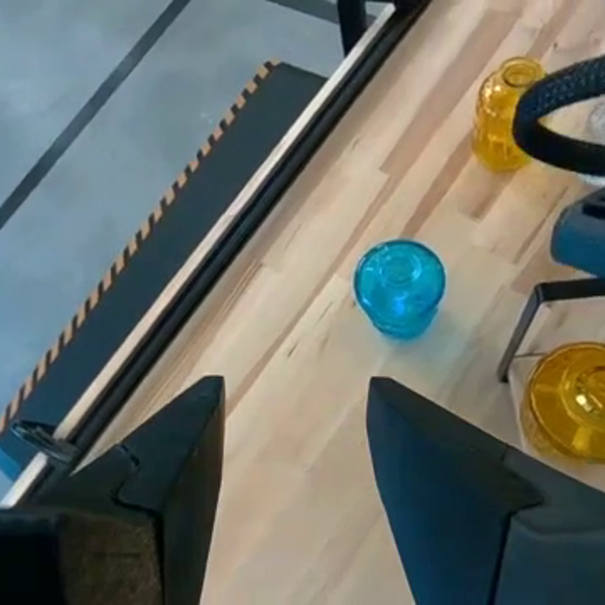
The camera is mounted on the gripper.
Prompt: If an outpainting tool extended the scene outward past the blue vase located at (402, 269), away from the small amber vase located at (516, 69), which border would grow, left or right? Return JSON.
Response: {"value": "left"}

Prompt: An instruction says 'move ___ from the blue vase located at (402, 269) to reach the small amber vase located at (516, 69)' in the camera's view. Which word would make it wrong, left or right? Return JSON.
Response: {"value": "left"}

